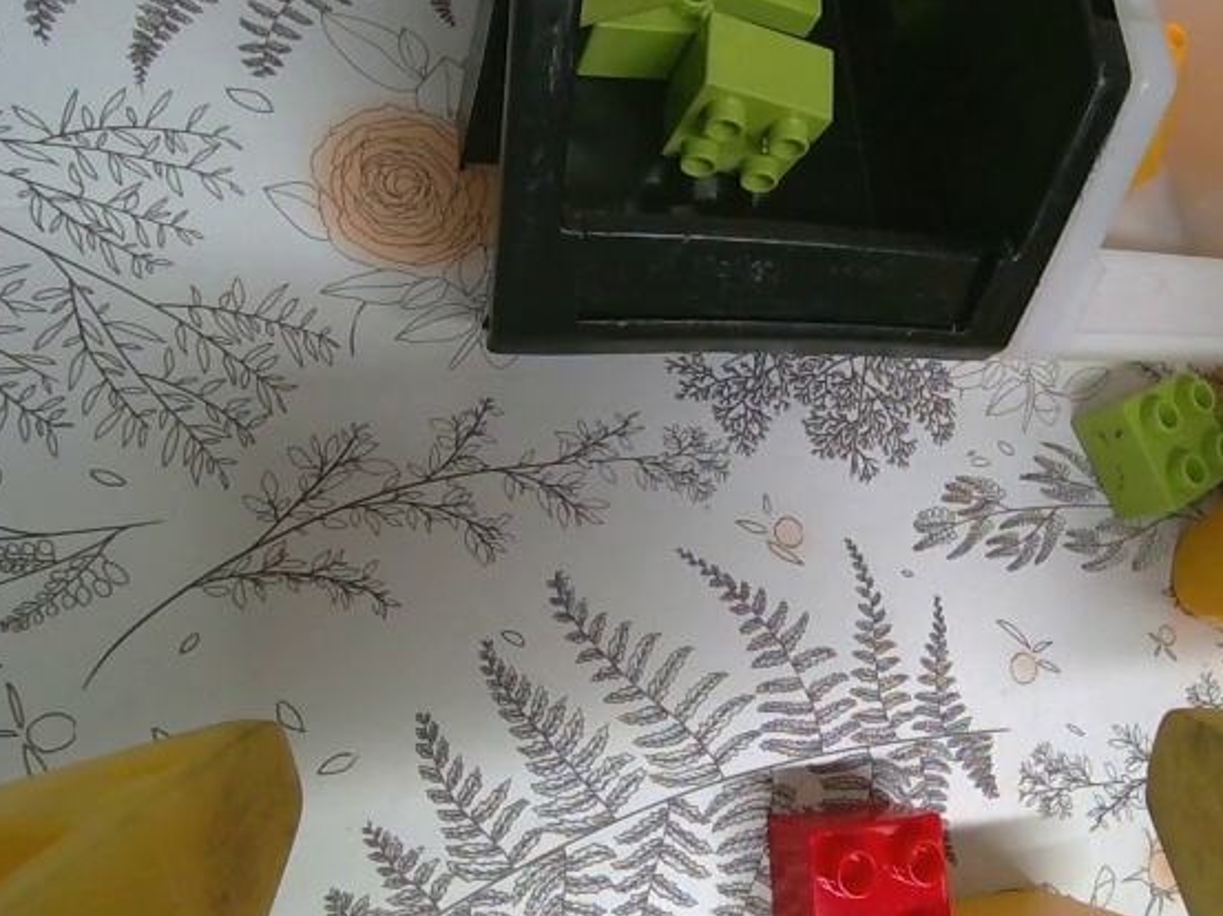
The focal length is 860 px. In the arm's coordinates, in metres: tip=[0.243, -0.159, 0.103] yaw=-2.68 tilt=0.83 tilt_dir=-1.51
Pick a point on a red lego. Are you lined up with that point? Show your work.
Red lego: pixel (859, 875)
Spot straight below the gripper: (546, 731)
Error right in the image ≈ 0.060 m
Error up in the image ≈ -0.028 m
Image right, in the arm's axes = (cos(yaw), sin(yaw)) = (cos(-2.68), sin(-2.68)) = (-0.895, -0.445)
Image up, in the arm's axes = (-sin(yaw), cos(yaw)) = (0.445, -0.895)
Move = error right × image right + error up × image up = 0.060 × (-0.895, -0.445) + (-0.028) × (0.445, -0.895) = (-0.066, -0.002) m
New position = tip + move = (0.243, -0.159) + (-0.066, -0.002) = (0.177, -0.161) m
Distance to move = √((-0.066)² + (-0.002)²) = 0.066 m
Lined up (within 0.02 m)? 0.066 ≥ 0.02, so no
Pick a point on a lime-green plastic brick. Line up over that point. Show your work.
Lime-green plastic brick: pixel (1157, 450)
Spot straight below the gripper: (546, 731)
Error right in the image ≈ 0.157 m
Error up in the image ≈ 0.068 m
Image right, in the arm's axes = (cos(yaw), sin(yaw)) = (cos(-2.68), sin(-2.68)) = (-0.895, -0.445)
Image up, in the arm's axes = (-sin(yaw), cos(yaw)) = (0.445, -0.895)
Move = error right × image right + error up × image up = 0.157 × (-0.895, -0.445) + 0.068 × (0.445, -0.895) = (-0.110, -0.131) m
New position = tip + move = (0.243, -0.159) + (-0.110, -0.131) = (0.133, -0.290) m
Distance to move = √((-0.110)² + (-0.131)²) = 0.171 m
Lined up before the move (within 0.02 m)? 0.171 ≥ 0.02, so no
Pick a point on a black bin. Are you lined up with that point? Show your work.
Black bin: pixel (907, 237)
Spot straight below the gripper: (546, 731)
Error right in the image ≈ 0.062 m
Error up in the image ≈ 0.099 m
Image right, in the arm's axes = (cos(yaw), sin(yaw)) = (cos(-2.68), sin(-2.68)) = (-0.895, -0.445)
Image up, in the arm's axes = (-sin(yaw), cos(yaw)) = (0.445, -0.895)
Move = error right × image right + error up × image up = 0.062 × (-0.895, -0.445) + 0.099 × (0.445, -0.895) = (-0.011, -0.116) m
New position = tip + move = (0.243, -0.159) + (-0.011, -0.116) = (0.232, -0.275) m
Distance to move = √((-0.011)² + (-0.116)²) = 0.117 m
Lined up (within 0.02 m)? 0.117 ≥ 0.02, so no
